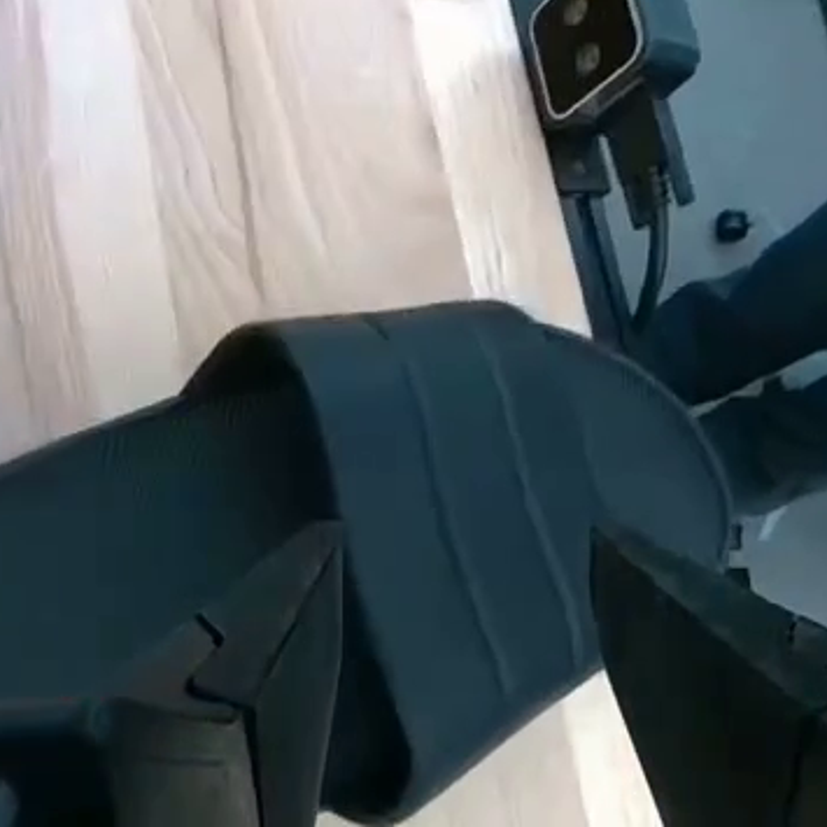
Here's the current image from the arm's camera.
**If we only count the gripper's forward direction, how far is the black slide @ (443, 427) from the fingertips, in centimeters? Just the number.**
6.4

